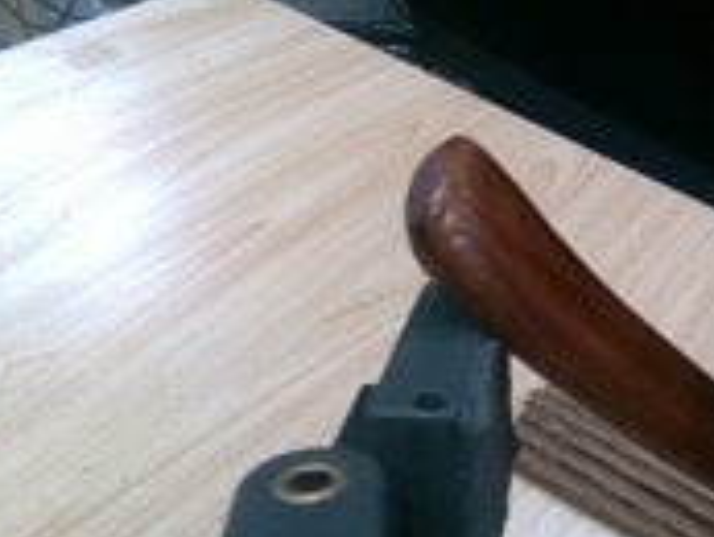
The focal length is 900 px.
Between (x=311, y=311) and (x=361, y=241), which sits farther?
(x=361, y=241)

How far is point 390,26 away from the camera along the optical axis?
1.598 metres

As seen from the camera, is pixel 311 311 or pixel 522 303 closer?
pixel 522 303

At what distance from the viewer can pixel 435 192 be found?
0.096 m

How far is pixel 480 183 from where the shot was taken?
0.099 metres

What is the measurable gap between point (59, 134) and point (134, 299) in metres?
0.114

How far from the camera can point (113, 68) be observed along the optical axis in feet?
1.517

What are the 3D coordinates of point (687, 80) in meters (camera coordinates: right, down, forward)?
(0.443, -0.256, 1.150)

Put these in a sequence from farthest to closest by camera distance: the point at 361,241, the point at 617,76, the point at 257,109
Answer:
the point at 617,76
the point at 257,109
the point at 361,241

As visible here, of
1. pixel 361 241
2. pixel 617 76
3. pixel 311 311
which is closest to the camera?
pixel 311 311

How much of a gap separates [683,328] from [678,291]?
0.021m

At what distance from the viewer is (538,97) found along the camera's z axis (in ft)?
4.547

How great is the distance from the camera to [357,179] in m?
0.395

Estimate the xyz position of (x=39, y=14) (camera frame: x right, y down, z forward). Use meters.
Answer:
(-0.514, -0.426, 1.664)

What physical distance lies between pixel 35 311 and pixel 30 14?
1.424m

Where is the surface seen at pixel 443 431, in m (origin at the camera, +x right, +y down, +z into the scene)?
(0.007, 0.014, 0.075)

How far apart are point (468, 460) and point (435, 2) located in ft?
4.825

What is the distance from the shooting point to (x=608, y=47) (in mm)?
1229

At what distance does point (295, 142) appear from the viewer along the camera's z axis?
41.6 centimetres

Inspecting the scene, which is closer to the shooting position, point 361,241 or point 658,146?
point 361,241

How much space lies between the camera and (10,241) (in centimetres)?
36.8

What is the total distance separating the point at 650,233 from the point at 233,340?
174 mm
